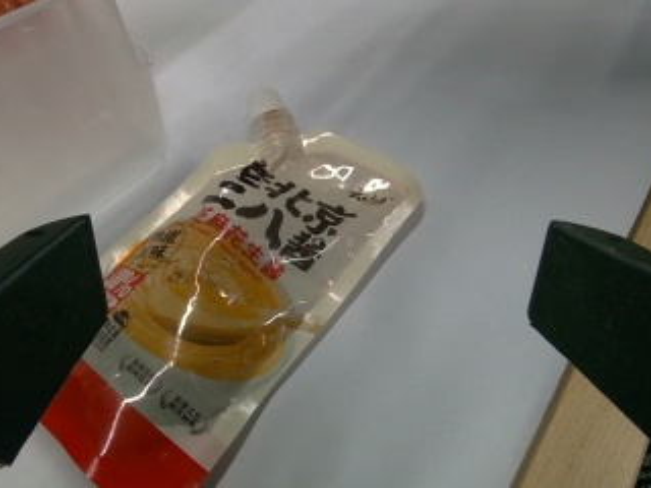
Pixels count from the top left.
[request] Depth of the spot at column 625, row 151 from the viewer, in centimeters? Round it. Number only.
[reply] 22
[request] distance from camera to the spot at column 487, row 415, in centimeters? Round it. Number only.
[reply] 15
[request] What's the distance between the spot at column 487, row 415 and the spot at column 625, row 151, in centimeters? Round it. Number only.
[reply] 15
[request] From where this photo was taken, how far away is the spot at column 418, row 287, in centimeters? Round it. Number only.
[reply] 17
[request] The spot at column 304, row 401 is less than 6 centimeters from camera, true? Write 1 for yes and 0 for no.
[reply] 0
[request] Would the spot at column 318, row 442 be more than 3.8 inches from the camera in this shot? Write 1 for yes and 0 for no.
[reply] 1
